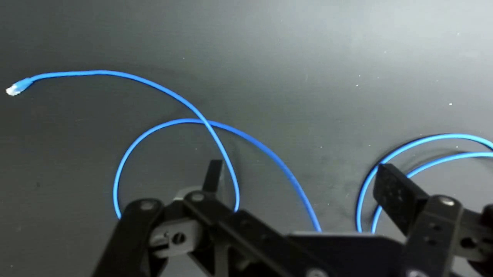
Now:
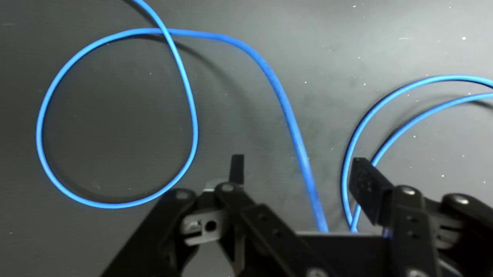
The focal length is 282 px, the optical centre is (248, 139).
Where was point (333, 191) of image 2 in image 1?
[350, 227]
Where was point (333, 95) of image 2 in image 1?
[344, 155]
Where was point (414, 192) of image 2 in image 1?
on the gripper
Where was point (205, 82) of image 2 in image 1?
[240, 153]
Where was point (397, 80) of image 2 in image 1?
[396, 140]
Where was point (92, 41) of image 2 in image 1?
[147, 128]
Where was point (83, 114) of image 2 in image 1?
[147, 182]
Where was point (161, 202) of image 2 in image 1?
on the gripper
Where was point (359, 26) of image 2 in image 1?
[362, 100]
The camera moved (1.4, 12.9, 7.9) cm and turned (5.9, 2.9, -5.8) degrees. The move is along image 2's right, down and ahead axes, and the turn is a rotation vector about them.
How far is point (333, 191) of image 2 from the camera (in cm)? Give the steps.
In image 1: (350, 227)
Lens distortion: small
Without the rotation = (350, 227) rotated by (-5.9, -2.9, 5.8) degrees = (327, 268)
Shift in y = 268 - 191 = 77 px
Pixels from centre = 268 - 139 = 129 px
Depth = (focal length × move down - pixels from centre × move ahead) / shift = (282 × 12.9 - 129 × 7.9) / 77 = (3637.8 - 1019.1) / 77 = 2618.7 / 77 = 34.0 cm
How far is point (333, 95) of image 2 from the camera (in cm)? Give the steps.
In image 1: (344, 155)
Lens distortion: small
Without the rotation = (344, 155) rotated by (-5.9, -2.9, 5.8) degrees = (326, 193)
Shift in y = 193 - 95 = 98 px
Pixels from centre = 193 - 139 = 54 px
Depth = (focal length × move down - pixels from centre × move ahead) / shift = (282 × 12.9 - 54 × 7.9) / 98 = (3637.8 - 426.6) / 98 = 3211.2 / 98 = 32.8 cm
